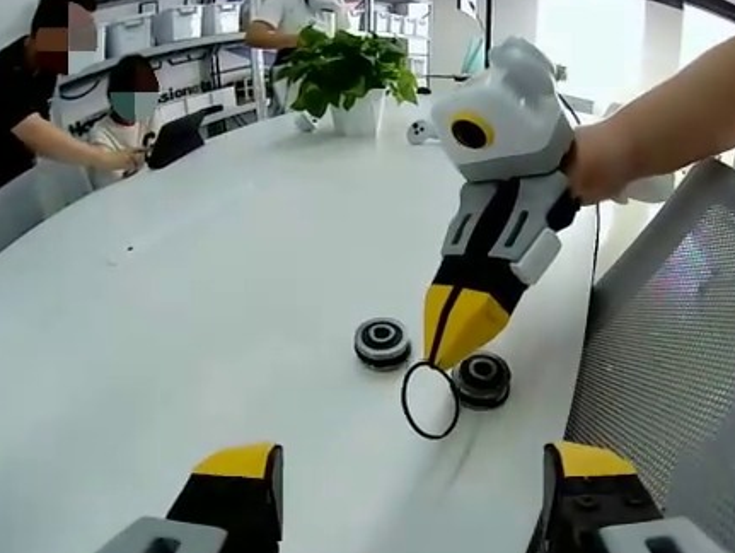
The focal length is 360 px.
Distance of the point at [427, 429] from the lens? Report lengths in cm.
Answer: 22.0 cm
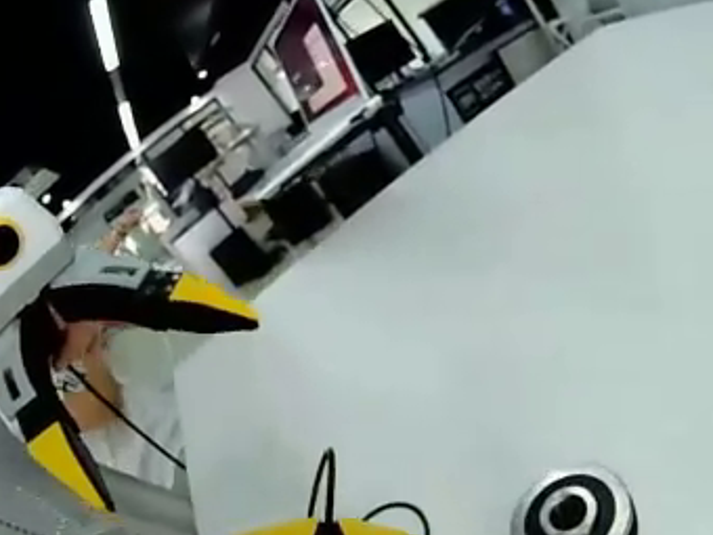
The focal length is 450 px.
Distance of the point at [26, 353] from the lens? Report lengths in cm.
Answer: 18.0 cm
